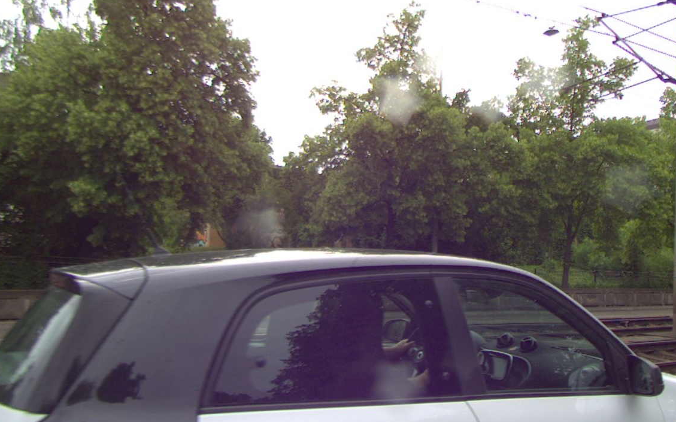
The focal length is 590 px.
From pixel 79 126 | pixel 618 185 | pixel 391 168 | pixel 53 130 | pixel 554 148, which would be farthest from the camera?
pixel 554 148

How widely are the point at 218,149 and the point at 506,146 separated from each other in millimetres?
10991

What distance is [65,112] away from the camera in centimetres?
1649

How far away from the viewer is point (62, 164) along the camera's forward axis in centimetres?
1914

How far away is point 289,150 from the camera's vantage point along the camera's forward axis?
25846mm

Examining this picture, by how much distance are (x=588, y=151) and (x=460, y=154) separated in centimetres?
643

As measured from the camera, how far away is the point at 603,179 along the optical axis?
1001 inches

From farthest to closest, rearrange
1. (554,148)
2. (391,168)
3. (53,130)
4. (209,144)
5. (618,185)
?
(554,148)
(618,185)
(391,168)
(209,144)
(53,130)

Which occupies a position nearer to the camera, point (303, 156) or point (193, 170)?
point (193, 170)

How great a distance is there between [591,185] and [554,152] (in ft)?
7.24

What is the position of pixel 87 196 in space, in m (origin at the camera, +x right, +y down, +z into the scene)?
(-7.15, -0.36, 17.11)

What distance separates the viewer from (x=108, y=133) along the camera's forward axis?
19078mm

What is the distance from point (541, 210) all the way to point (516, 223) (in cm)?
139

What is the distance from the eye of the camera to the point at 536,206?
27.7 meters

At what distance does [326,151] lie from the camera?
79.5ft

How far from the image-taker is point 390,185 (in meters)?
22.2

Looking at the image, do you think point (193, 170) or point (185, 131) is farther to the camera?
point (193, 170)

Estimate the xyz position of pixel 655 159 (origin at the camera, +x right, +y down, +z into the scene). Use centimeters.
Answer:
(1431, -220, 2657)

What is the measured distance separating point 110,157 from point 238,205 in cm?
871

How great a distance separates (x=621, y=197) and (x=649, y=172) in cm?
346

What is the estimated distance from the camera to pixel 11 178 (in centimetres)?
2096

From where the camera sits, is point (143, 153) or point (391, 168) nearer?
point (143, 153)

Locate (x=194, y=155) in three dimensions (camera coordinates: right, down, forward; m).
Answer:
(-4.85, -1.78, 20.38)
